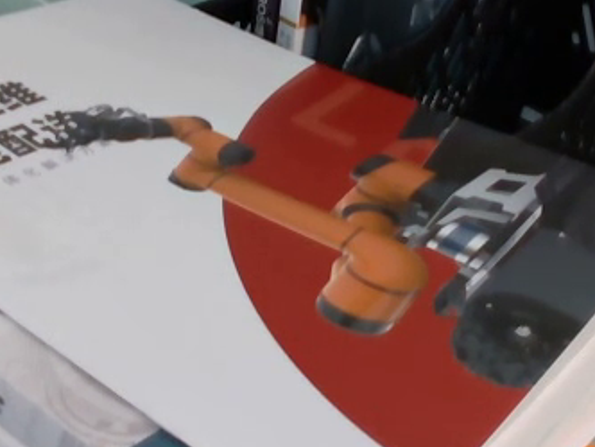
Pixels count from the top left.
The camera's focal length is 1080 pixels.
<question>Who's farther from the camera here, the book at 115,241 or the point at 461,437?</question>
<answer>The book at 115,241</answer>
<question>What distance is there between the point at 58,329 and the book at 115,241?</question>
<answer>50 millimetres</answer>
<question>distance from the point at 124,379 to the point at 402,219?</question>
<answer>128 millimetres</answer>
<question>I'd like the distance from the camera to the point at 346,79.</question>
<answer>487 millimetres</answer>
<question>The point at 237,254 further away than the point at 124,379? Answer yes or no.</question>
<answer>Yes</answer>
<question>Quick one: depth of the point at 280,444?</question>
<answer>290 millimetres</answer>
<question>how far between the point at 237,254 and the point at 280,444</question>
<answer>89 millimetres</answer>
